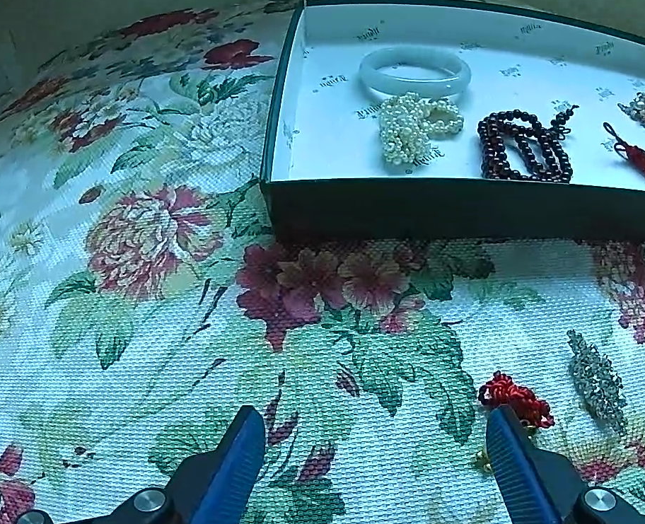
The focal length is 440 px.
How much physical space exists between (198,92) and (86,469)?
0.233m

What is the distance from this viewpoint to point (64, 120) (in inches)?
10.88

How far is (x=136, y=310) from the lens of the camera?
0.170 meters

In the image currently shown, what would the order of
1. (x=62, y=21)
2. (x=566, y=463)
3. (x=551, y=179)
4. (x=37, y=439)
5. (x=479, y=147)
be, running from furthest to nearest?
(x=62, y=21) > (x=479, y=147) > (x=551, y=179) > (x=37, y=439) > (x=566, y=463)

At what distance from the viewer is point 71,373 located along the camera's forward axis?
155mm

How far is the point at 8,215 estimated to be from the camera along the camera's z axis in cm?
21.9

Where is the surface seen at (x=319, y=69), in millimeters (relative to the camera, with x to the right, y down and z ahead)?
(-5, -129, 273)

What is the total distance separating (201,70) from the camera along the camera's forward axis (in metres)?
0.289

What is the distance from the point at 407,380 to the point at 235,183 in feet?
0.414

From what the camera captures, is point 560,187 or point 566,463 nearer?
point 566,463

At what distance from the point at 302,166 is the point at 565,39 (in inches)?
10.01

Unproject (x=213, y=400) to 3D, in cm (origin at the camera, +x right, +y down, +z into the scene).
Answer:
(-4.0, 4.8, 14.5)

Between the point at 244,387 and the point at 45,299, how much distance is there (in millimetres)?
114

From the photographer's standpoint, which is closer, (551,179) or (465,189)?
(465,189)

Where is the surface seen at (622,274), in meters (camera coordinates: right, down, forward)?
(0.136, 0.003, 0.165)

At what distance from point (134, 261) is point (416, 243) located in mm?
126

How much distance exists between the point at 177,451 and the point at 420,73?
10.05 inches

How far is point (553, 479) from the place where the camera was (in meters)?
0.072

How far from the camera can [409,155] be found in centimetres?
20.5

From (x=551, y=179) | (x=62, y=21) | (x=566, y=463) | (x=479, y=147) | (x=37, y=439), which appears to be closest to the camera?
(x=566, y=463)

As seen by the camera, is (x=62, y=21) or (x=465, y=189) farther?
(x=62, y=21)

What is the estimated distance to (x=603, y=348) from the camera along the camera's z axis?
14.4 centimetres

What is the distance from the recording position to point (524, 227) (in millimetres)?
172
